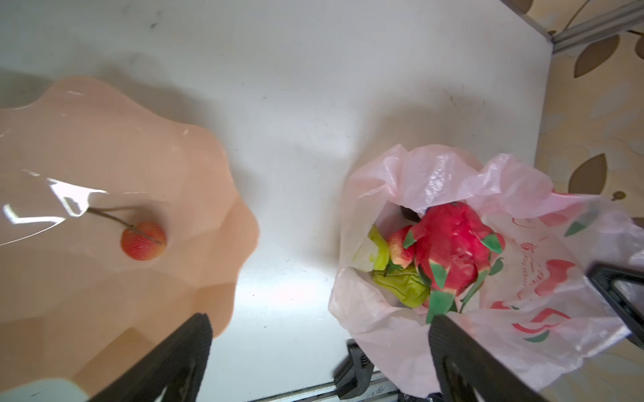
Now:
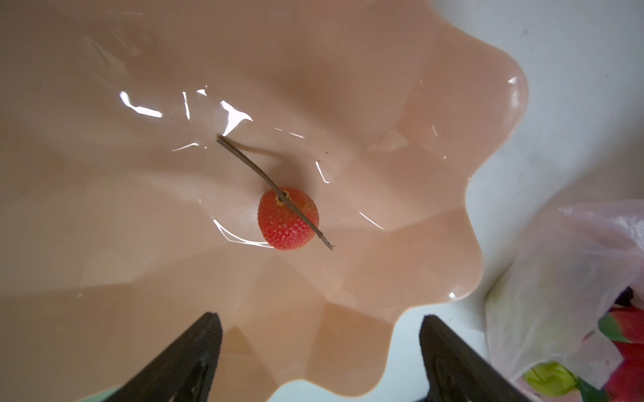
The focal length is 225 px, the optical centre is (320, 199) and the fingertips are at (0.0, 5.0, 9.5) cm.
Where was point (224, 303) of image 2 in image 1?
[118, 313]
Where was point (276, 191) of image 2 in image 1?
[129, 227]
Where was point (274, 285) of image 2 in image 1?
[154, 289]
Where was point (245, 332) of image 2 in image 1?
[138, 328]
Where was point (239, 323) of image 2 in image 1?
[133, 324]
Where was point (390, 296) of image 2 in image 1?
[229, 266]
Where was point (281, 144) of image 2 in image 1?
[132, 200]
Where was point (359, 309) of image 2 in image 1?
[215, 283]
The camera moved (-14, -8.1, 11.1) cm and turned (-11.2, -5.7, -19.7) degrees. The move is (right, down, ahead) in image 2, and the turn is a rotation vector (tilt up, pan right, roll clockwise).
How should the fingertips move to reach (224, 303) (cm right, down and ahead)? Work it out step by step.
Match in image 1: (118, 313)
Lens distortion: small
Without the rotation = (118, 313) rotated by (11.2, 5.7, 19.7) degrees = (147, 196)
Parallax in y = 196 - 303 = -107 px
Pixels from centre = 196 - 199 = -3 px
Depth = (focal length * move down - pixels from centre * move ahead) / parallax = (225 * (-8.1) - (-3) * 11.1) / (-107) = (-1822.5 - (-33.3)) / (-107) = -1789.2 / (-107) = 16.7 cm
Right of the camera ~ -7.2 cm
Down from the camera ~ 7.2 cm
Offset = (right, down, depth) - fingertips = (-7.2, 7.2, 16.7) - (0.0, 5.0, 9.5) = (-7.2, 2.2, 7.2) cm
Between the fingers? no
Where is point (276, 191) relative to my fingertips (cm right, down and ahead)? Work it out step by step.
Match in image 1: (129, 227)
Lens distortion: small
Without the rotation = (129, 227) rotated by (11.2, 5.7, 19.7) degrees = (170, 124)
Parallax in x = 170 - 276 = -106 px
Pixels from centre = 170 - 320 = -150 px
Depth = (focal length * move right - pixels from centre * move ahead) / parallax = (225 * (-14) - (-150) * 11.1) / (-106) = (-3150 - (-1665)) / (-106) = -1485 / (-106) = 14.0 cm
Right of the camera = (x - centre x) * depth / focal length = (276 - 320) * 14.0 / 225 = -2.7 cm
Down from the camera = (y - centre y) * depth / focal length = (191 - 199) * 14.0 / 225 = -0.5 cm
Offset = (right, down, depth) - fingertips = (-2.7, -0.5, 14.0) - (0.0, 5.0, 9.5) = (-2.7, -5.5, 4.5) cm
Between the fingers? no
